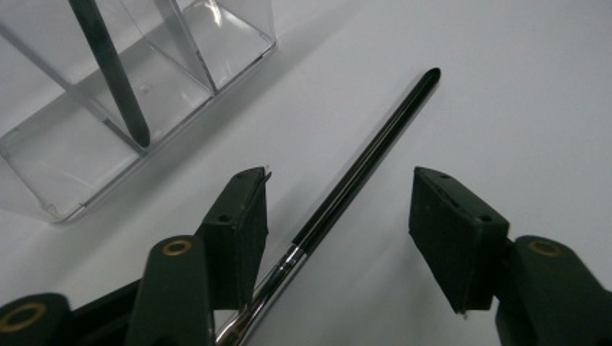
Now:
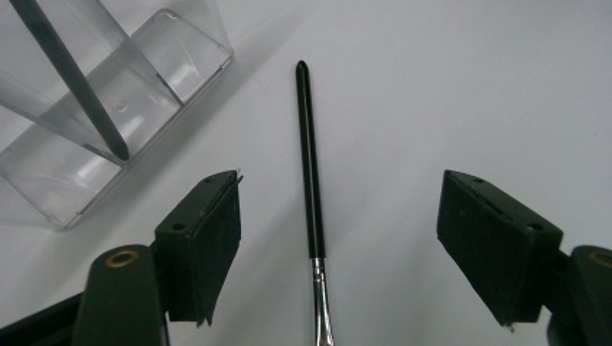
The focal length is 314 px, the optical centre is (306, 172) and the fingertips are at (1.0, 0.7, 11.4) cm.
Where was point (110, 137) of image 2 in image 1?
[133, 121]
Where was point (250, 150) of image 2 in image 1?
[288, 146]
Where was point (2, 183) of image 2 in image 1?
[3, 166]
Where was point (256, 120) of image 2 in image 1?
[297, 113]
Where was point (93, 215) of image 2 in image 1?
[98, 208]
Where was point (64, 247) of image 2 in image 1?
[60, 243]
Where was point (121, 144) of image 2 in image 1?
[144, 129]
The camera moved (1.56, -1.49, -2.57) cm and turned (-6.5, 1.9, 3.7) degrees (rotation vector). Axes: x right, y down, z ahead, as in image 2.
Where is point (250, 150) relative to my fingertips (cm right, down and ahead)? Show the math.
Match in image 1: (288, 146)
Lens distortion: small
With the camera's turn undone = (288, 146) rotated by (6.5, -1.9, -3.7) degrees = (274, 111)
Parallax in y = 111 - 150 = -39 px
Pixels from centre = 111 - 172 = -61 px
Depth = (focal length * move down - pixels from centre * move ahead) / parallax = (314 * (-1.49) - (-61) * (-2.57)) / (-39) = (-467.86 - 156.77) / (-39) = -624.63 / (-39) = 16.0 cm
Right of the camera = (x - centre x) * depth / focal length = (250 - 306) * 16.0 / 314 = -2.9 cm
Down from the camera = (y - centre y) * depth / focal length = (150 - 172) * 16.0 / 314 = -1.1 cm
Offset = (right, down, depth) - fingertips = (-2.9, -1.1, 16.0) - (1.0, 0.7, 11.4) = (-3.9, -1.8, 4.6) cm
Between the fingers? no
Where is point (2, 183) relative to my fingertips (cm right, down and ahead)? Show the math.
Match in image 1: (3, 166)
Lens distortion: small
With the camera's turn undone = (3, 166) rotated by (6.5, -1.9, -3.7) degrees = (-20, 150)
Parallax in y = 150 - 183 = -33 px
Pixels from centre = 150 - 172 = -22 px
Depth = (focal length * move down - pixels from centre * move ahead) / parallax = (314 * (-1.49) - (-22) * (-2.57)) / (-33) = (-467.86 - 56.54) / (-33) = -524.4 / (-33) = 15.9 cm
Right of the camera ~ -15.6 cm
Down from the camera ~ 0.6 cm
Offset = (right, down, depth) - fingertips = (-15.6, 0.6, 15.9) - (1.0, 0.7, 11.4) = (-16.6, -0.1, 4.5) cm
Between the fingers? no
